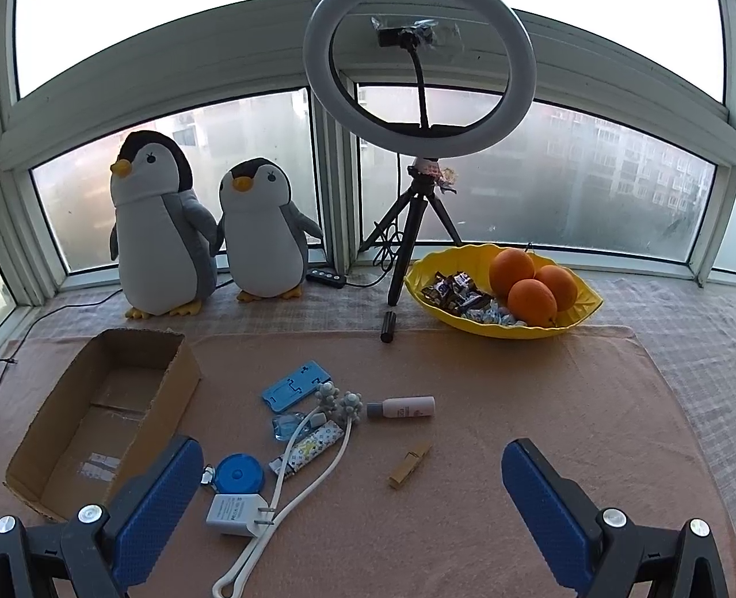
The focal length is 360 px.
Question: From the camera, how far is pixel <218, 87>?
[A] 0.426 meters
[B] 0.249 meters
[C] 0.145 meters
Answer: A

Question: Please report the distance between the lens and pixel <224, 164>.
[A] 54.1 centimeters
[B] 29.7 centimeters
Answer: A

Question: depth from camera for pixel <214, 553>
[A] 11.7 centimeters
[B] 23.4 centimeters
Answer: B

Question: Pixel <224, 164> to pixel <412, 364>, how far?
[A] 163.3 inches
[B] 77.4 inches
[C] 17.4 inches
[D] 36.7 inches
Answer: C

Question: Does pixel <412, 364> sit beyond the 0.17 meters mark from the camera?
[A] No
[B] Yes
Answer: B

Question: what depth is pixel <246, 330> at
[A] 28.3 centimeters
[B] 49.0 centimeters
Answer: B

